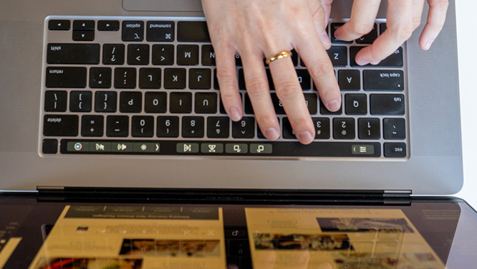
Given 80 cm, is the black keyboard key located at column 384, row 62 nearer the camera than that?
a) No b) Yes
b
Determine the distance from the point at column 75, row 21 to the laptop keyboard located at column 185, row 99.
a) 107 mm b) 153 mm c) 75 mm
a
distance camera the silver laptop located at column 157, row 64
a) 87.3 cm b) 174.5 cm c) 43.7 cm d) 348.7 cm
c
